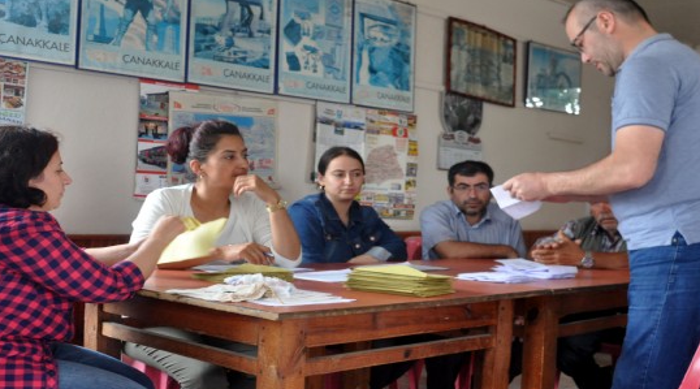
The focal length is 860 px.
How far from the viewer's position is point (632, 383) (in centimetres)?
206

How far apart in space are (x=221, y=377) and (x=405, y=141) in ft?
9.79

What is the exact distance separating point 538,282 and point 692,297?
0.82 meters

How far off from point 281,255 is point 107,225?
1094 mm

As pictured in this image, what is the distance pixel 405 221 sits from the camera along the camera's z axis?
17.6 feet

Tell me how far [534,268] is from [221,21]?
208cm

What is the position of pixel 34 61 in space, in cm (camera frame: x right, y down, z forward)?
(-131, -55, 359)

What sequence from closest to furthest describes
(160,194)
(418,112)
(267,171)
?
(160,194) < (267,171) < (418,112)

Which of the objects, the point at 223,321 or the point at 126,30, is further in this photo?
the point at 126,30

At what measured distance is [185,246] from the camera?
2472 mm

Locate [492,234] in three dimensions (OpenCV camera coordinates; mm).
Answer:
(686, 194, 4140)

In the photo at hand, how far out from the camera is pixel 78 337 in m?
3.81

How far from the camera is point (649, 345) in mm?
2022

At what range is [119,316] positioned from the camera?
101 inches

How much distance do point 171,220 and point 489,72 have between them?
408 cm

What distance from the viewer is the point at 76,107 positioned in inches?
149

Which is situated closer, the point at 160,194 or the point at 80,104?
the point at 160,194

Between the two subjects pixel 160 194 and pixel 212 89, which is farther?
pixel 212 89

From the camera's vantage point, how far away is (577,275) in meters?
3.14

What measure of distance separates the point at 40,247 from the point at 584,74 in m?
5.78

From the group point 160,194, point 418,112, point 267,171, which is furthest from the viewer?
point 418,112

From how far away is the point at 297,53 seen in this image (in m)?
4.63

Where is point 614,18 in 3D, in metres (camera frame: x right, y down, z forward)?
(0.67, -0.44, 2.17)
